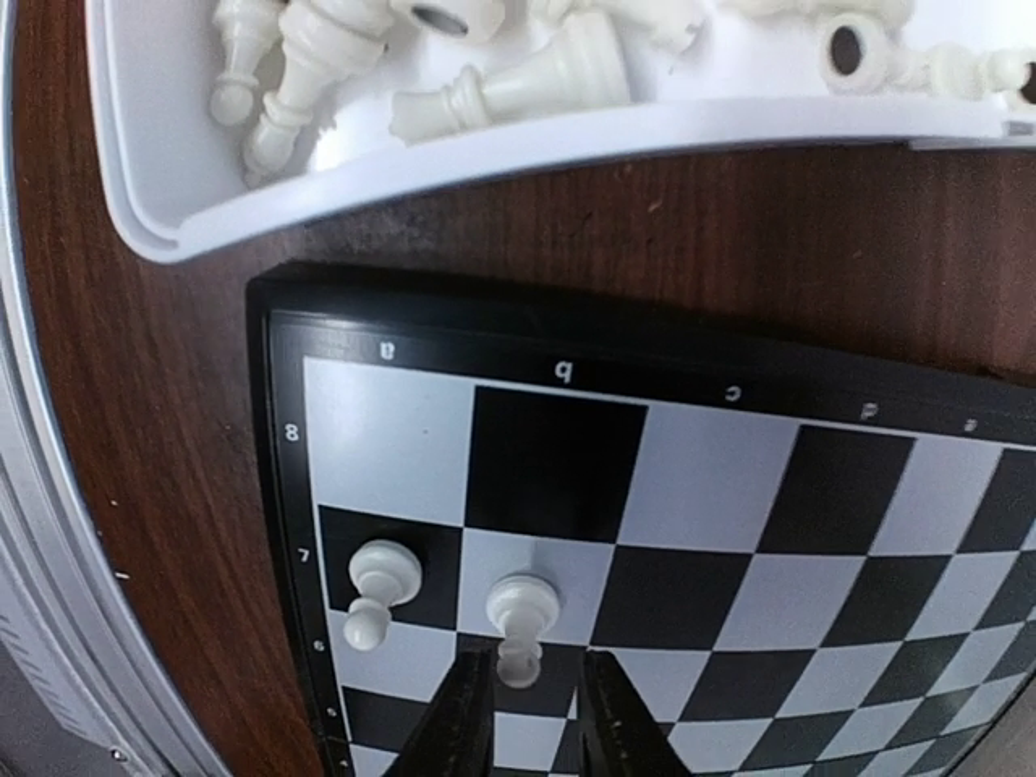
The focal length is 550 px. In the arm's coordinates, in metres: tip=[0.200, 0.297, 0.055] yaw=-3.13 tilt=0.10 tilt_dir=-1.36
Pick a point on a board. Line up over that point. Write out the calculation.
Board: at (785, 526)
Going straight down, the gripper lands at: (535, 656)
Offset right in the image ≈ 0.053 m
Offset up in the image ≈ 0.017 m
Image right, in the arm's axes = (cos(yaw), sin(yaw)) = (cos(-3.13), sin(-3.13)) = (-1.000, -0.012)
Image up, in the arm's axes = (-sin(yaw), cos(yaw)) = (0.012, -1.000)
Move = offset right × image right + offset up × image up = 0.053 × (-1.000, -0.012) + 0.017 × (0.012, -1.000) = (-0.053, -0.018) m
Target = tip + move = (0.200, 0.297) + (-0.053, -0.018) = (0.147, 0.279) m
Distance to move = √((-0.053)² + (-0.018)²) = 0.056 m
Lined up before the move (within 0.02 m)? 0.056 ≥ 0.02, so no
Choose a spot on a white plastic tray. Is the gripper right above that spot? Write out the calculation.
White plastic tray: at (747, 84)
Going straight down, the gripper lands at: (535, 656)
Offset right in the image ≈ 0.042 m
Offset up in the image ≈ 0.106 m
Image right, in the arm's axes = (cos(yaw), sin(yaw)) = (cos(-3.13), sin(-3.13)) = (-1.000, -0.012)
Image up, in the arm's axes = (-sin(yaw), cos(yaw)) = (0.012, -1.000)
Move = offset right × image right + offset up × image up = 0.042 × (-1.000, -0.012) + 0.106 × (0.012, -1.000) = (-0.041, -0.107) m
Target = tip + move = (0.200, 0.297) + (-0.041, -0.107) = (0.159, 0.190) m
Distance to move = √((-0.041)² + (-0.107)²) = 0.115 m
Lined up (within 0.02 m)? 0.115 ≥ 0.02, so no
